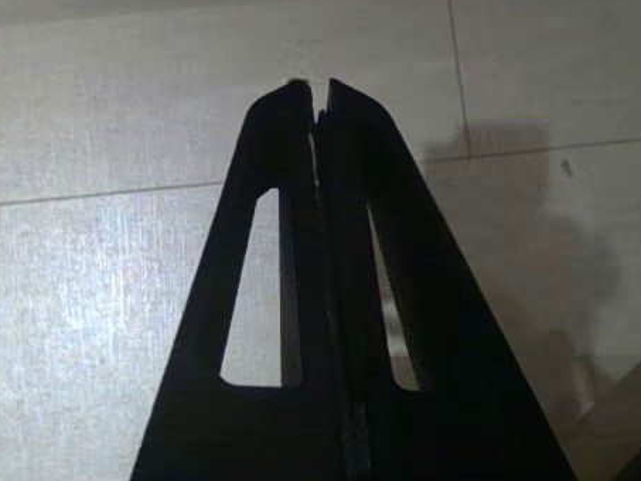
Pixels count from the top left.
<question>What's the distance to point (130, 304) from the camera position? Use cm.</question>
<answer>62</answer>
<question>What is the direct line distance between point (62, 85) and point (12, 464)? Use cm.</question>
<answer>26</answer>
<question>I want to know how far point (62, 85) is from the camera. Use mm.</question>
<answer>620</answer>
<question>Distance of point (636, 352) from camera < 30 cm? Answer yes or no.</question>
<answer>no</answer>
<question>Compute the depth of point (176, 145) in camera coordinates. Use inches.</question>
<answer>25</answer>
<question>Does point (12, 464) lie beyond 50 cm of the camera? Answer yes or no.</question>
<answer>yes</answer>
